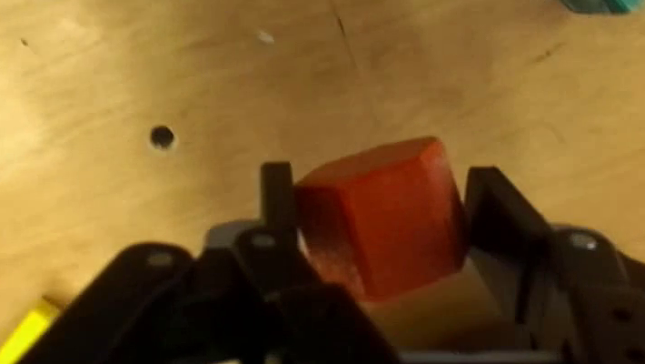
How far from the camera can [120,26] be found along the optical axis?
241 millimetres

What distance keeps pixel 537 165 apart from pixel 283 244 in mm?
178

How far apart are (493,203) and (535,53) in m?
0.130

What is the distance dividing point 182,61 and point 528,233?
0.508ft

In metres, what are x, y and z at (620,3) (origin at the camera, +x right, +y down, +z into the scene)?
(0.098, -0.059, 0.227)

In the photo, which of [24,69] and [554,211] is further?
[554,211]

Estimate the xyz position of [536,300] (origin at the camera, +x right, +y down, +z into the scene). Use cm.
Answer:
(4.1, 2.3, 13.5)

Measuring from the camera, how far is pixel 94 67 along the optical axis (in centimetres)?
24.3

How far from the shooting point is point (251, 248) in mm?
122

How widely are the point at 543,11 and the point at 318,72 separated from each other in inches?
3.51

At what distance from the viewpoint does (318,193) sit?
0.507 feet

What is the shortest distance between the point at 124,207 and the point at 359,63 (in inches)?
4.24

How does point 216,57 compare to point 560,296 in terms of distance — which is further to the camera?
point 216,57

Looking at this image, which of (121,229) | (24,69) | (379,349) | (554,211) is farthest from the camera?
(554,211)

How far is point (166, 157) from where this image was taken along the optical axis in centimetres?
25.5

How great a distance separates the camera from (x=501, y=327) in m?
0.289

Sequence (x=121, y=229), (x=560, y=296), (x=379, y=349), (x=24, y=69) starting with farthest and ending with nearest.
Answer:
(x=121, y=229) > (x=24, y=69) > (x=560, y=296) > (x=379, y=349)

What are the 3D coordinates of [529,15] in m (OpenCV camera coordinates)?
(0.079, -0.064, 0.260)

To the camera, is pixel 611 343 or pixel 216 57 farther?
pixel 216 57

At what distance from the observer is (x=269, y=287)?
109 millimetres

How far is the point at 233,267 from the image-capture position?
123mm

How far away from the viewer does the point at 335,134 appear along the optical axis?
0.856 ft
